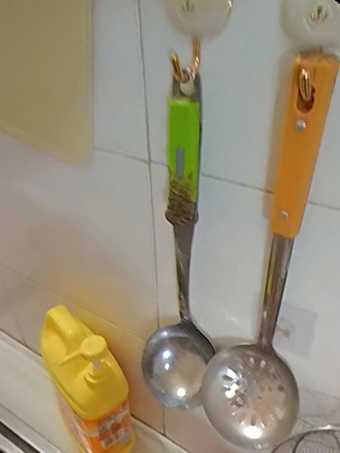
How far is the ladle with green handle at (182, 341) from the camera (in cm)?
35.4
